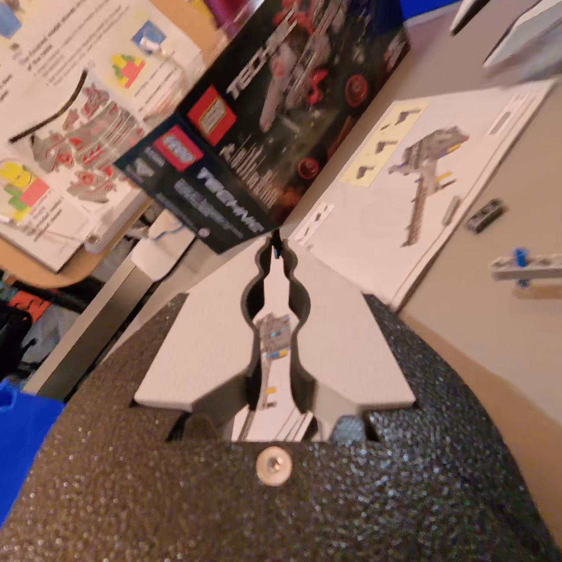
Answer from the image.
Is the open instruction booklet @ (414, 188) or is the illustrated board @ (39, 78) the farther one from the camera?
The illustrated board is deeper.

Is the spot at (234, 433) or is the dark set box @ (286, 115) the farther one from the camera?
The dark set box @ (286, 115) is deeper.

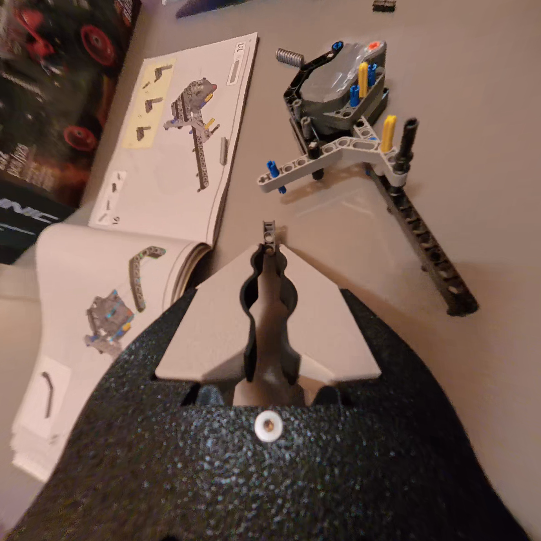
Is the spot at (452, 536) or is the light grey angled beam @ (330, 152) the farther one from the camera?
The light grey angled beam @ (330, 152) is deeper.

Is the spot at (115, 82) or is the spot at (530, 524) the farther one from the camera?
The spot at (115, 82) is deeper.

